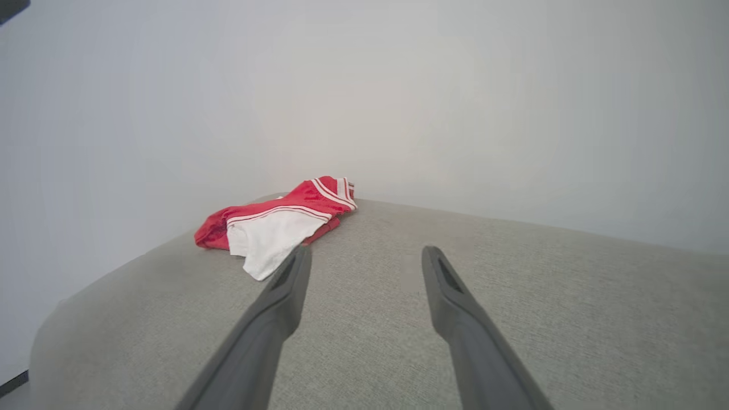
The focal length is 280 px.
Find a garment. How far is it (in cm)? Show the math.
Pixel: (279, 225)
Opposite edges: (227, 249), (356, 205)
Size in the image = √((356 − 227)² + (249 − 205)²) = 136 px
Real size ≈ 20.5 cm
Distance from the camera = focal length × real size / size in the image = 280 × 20.5 / 136 = 42.2 cm
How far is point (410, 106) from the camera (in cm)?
57.0
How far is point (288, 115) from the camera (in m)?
0.671
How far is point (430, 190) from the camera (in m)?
0.611
